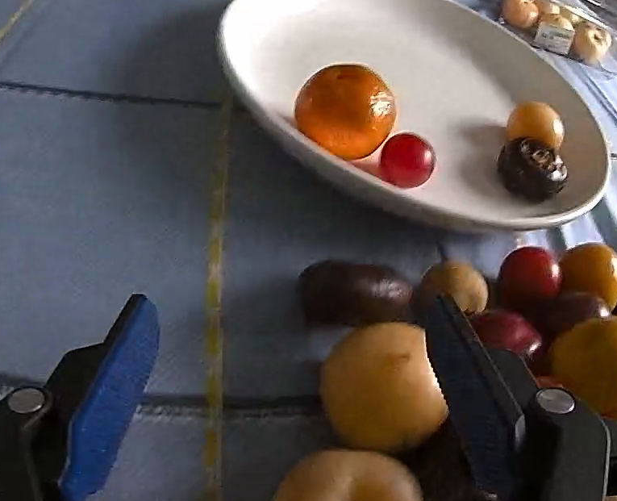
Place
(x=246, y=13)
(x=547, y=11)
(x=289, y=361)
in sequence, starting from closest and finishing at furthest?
(x=289, y=361)
(x=246, y=13)
(x=547, y=11)

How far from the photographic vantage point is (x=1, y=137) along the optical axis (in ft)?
0.690

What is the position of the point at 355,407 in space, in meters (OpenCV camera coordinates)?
(0.015, 0.050, 0.152)

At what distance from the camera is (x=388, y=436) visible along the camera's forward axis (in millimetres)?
149

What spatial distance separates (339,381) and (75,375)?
91 millimetres

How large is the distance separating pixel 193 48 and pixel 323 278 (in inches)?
7.69

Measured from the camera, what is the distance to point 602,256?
0.694ft

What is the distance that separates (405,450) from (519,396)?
81 mm

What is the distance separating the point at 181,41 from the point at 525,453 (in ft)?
0.993

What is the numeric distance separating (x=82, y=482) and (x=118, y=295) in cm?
12.1

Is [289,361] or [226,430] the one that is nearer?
[226,430]

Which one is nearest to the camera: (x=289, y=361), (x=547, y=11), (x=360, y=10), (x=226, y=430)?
(x=226, y=430)

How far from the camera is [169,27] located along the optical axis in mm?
302

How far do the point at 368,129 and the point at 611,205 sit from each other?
7.82 inches

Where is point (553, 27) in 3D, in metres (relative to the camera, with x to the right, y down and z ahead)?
(0.254, -0.217, 0.424)

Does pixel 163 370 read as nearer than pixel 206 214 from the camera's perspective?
Yes

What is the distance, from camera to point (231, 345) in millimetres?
182

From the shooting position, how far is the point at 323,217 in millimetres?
231

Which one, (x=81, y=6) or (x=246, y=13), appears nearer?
(x=246, y=13)

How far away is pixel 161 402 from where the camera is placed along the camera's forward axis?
0.532ft

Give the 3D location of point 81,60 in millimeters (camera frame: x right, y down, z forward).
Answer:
(-137, -111, 261)

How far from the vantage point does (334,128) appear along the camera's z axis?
8.50 inches

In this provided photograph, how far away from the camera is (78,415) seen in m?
0.075
